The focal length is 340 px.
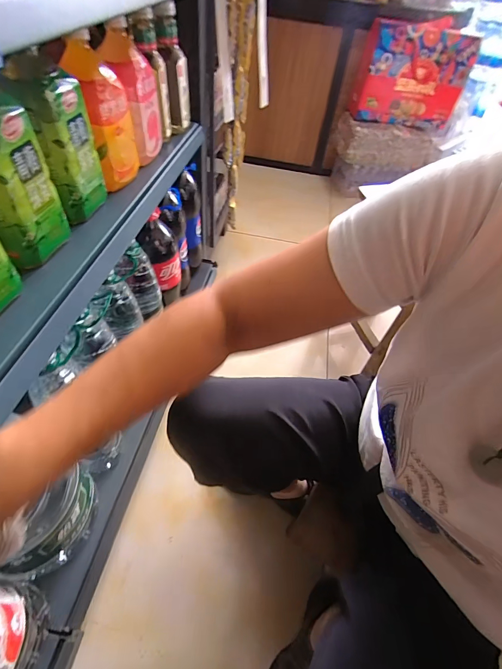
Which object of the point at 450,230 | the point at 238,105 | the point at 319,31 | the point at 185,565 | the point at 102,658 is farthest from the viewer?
the point at 319,31

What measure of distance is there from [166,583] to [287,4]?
7.094 ft

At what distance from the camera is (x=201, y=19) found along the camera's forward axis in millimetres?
658

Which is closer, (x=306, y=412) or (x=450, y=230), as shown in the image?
(x=450, y=230)

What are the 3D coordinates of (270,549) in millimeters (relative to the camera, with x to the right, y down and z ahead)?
(43, 469, 735)

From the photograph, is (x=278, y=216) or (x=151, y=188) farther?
(x=278, y=216)

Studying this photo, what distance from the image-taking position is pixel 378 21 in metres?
1.361

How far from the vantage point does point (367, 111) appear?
1.523 m

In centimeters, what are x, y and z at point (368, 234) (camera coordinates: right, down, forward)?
(8.1, -6.8, 23.0)

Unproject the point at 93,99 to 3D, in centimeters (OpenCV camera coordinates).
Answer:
(-21.0, -31.5, 45.0)

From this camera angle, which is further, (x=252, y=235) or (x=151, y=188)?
(x=252, y=235)

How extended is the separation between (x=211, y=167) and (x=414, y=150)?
115.5cm

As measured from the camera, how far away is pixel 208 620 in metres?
0.645

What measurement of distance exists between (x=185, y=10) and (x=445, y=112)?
1.431m

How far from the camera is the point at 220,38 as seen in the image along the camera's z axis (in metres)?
0.750

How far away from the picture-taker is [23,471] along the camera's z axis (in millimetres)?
213

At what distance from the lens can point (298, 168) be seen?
1.929 meters

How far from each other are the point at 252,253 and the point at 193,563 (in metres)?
1.178

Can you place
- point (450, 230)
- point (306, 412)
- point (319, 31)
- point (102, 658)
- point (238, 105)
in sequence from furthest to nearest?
point (319, 31) > point (238, 105) > point (102, 658) > point (306, 412) > point (450, 230)

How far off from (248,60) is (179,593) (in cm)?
123.5

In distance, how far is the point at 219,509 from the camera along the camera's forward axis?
75.9 centimetres

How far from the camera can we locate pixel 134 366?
0.251 meters

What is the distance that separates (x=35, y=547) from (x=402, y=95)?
1.939 meters
